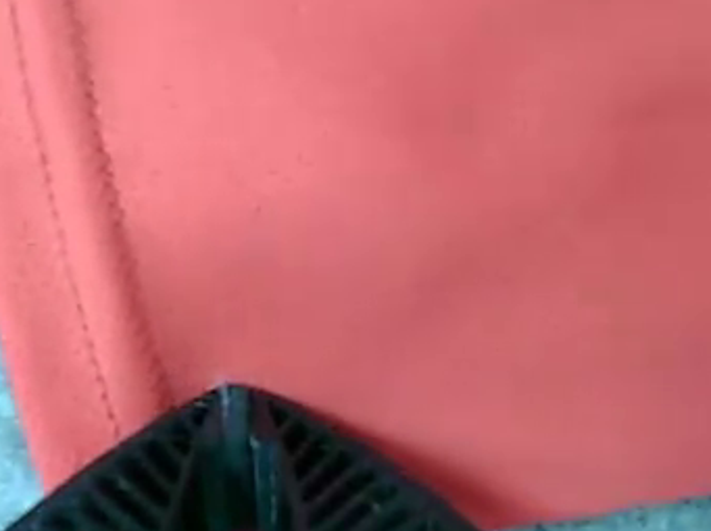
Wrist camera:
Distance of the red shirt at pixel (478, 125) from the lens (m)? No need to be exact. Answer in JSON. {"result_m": 0.12}
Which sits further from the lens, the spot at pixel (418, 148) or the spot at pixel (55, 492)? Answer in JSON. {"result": "spot at pixel (418, 148)"}
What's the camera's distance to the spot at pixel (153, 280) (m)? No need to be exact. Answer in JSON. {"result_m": 0.12}
